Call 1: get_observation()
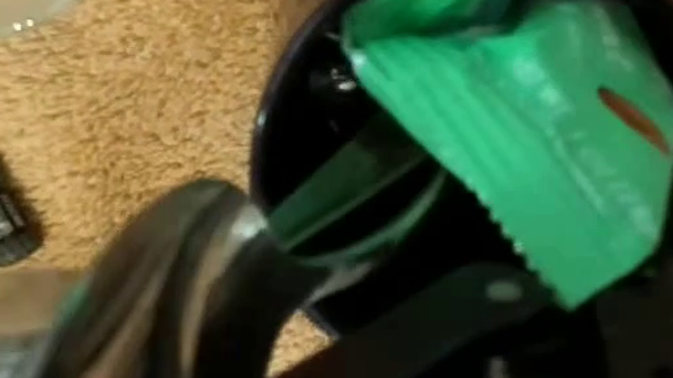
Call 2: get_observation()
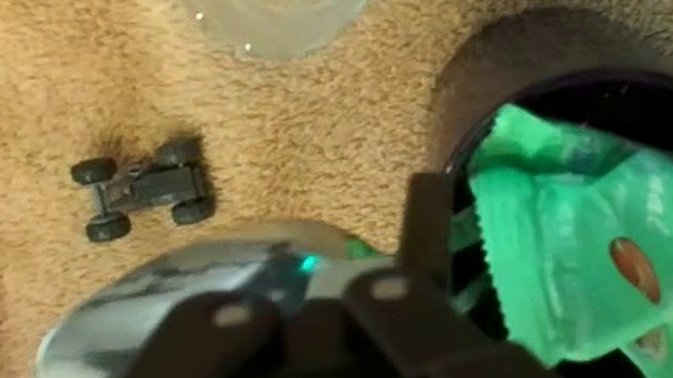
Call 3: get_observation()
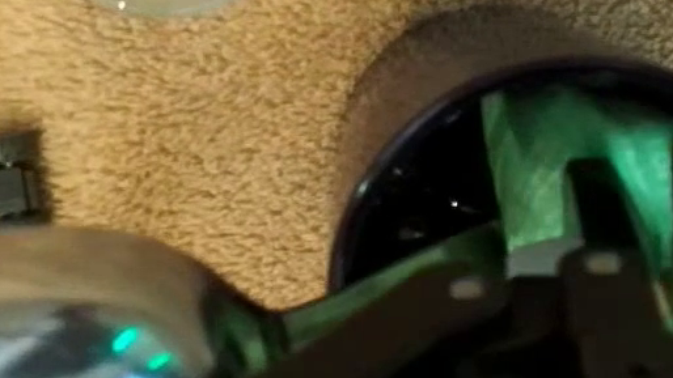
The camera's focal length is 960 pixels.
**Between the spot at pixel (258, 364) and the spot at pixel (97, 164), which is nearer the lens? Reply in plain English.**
It's the spot at pixel (258, 364).

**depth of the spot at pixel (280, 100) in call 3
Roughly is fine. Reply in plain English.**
It's 9 inches away.

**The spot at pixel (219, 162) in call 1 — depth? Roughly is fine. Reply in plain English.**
I'd say 10 inches.

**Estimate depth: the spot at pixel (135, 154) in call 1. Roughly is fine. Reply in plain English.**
I'd say 10 inches.

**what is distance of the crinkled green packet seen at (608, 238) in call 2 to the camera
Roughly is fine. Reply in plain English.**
Roughly 7 inches.

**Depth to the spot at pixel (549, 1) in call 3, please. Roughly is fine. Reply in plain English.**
The spot at pixel (549, 1) in call 3 sits about 9 inches away.

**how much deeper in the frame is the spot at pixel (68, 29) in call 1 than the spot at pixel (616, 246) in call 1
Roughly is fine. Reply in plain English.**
My estimate is 5 inches.

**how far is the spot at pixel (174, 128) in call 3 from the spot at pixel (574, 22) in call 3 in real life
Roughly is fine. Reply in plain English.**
I get 4 inches.

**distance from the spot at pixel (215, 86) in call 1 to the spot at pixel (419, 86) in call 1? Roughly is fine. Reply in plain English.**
Looks like 5 inches.

